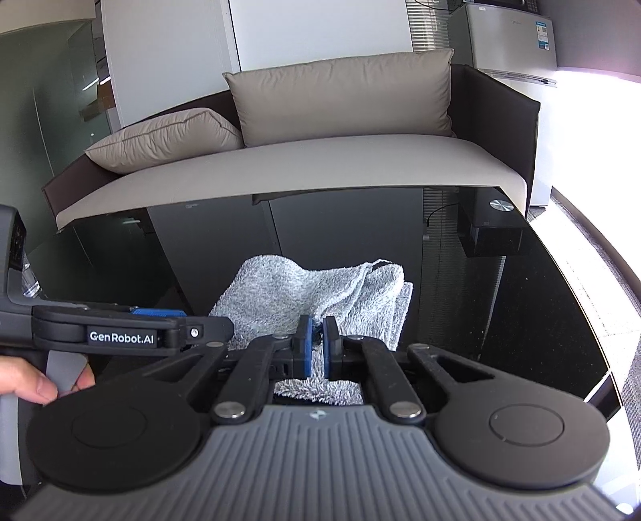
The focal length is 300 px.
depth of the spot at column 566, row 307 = 204 mm
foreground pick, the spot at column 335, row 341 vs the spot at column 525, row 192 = the spot at column 335, row 341
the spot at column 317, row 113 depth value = 1104 mm
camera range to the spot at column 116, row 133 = 1313 mm
